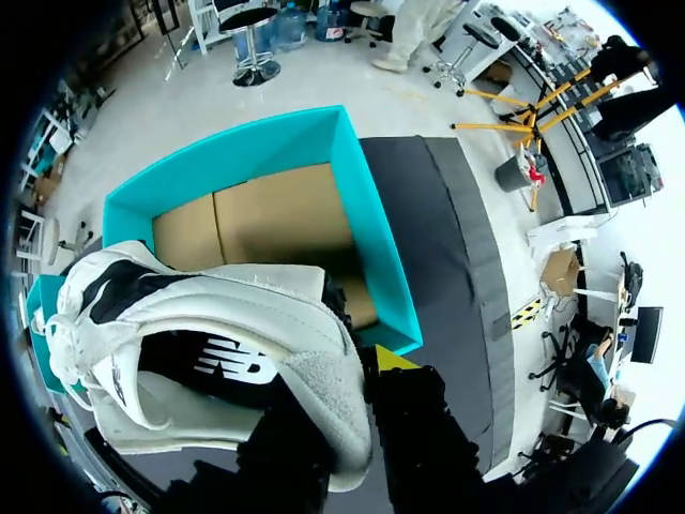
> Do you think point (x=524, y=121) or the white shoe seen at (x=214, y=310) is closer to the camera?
the white shoe seen at (x=214, y=310)
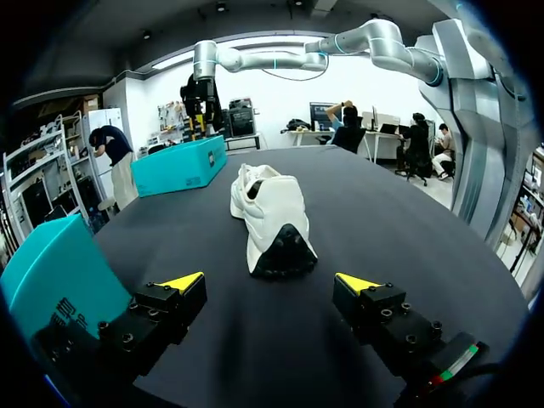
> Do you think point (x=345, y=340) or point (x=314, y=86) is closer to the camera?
point (x=345, y=340)
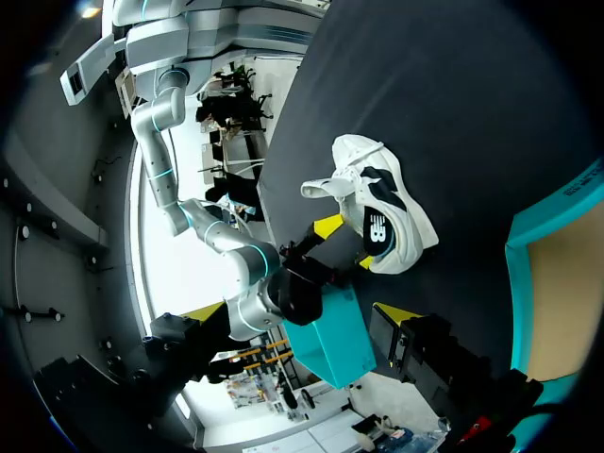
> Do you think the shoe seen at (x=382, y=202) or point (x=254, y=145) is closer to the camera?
the shoe seen at (x=382, y=202)
